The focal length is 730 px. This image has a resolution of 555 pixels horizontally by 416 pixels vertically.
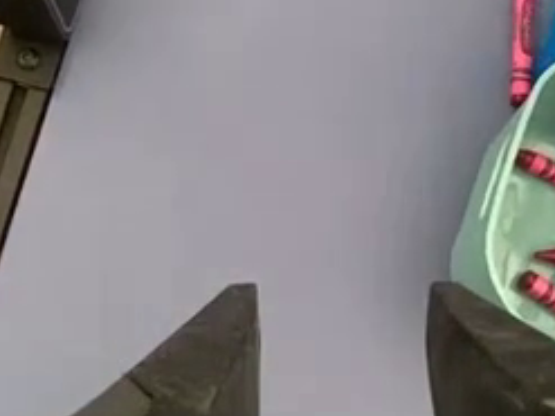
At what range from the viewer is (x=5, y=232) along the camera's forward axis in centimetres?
27.5

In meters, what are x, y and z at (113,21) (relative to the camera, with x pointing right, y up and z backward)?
(-0.066, 0.075, -0.297)

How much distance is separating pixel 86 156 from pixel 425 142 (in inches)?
5.35

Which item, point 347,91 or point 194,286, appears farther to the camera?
point 347,91

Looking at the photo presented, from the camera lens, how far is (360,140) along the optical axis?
0.981ft

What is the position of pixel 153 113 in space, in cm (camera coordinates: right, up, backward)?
(-4.9, 3.7, -29.1)

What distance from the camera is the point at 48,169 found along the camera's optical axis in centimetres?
28.1

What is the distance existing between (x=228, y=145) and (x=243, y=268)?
0.162 ft

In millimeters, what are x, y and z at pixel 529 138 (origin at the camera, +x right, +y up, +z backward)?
(103, 28, -299)

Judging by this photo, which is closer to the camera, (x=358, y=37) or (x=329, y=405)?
(x=329, y=405)

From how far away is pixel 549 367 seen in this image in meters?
0.077

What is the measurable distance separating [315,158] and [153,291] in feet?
0.269

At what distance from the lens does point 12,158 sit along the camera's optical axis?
278mm

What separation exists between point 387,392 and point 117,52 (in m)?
0.169

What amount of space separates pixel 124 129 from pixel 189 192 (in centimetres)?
3.6

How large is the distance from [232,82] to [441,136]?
8.9 cm

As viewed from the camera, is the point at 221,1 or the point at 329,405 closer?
the point at 329,405

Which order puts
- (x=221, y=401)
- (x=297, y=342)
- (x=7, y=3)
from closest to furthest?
(x=221, y=401) → (x=7, y=3) → (x=297, y=342)

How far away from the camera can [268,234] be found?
0.286 m

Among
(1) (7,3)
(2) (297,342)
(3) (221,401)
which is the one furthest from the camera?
(2) (297,342)

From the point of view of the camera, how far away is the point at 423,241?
293 millimetres

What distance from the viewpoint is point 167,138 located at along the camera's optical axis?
0.949 ft

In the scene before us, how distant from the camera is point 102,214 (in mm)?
280
